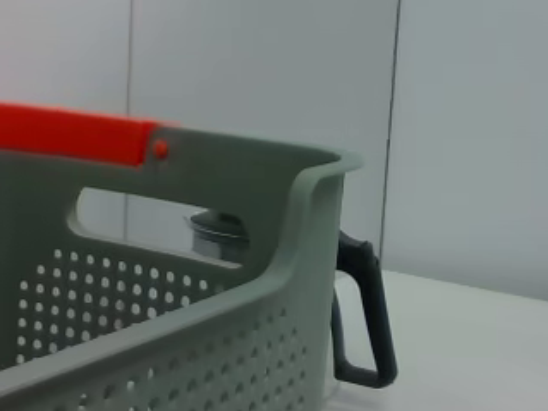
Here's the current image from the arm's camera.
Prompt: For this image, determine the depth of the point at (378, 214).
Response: 1.054 metres

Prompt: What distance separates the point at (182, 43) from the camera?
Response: 0.748 metres

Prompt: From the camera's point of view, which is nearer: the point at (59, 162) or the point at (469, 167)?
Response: the point at (59, 162)

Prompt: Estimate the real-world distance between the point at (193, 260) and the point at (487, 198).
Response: 0.557 metres

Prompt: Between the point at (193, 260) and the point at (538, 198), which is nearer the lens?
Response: the point at (193, 260)

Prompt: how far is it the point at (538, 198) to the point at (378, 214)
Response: 0.159 metres

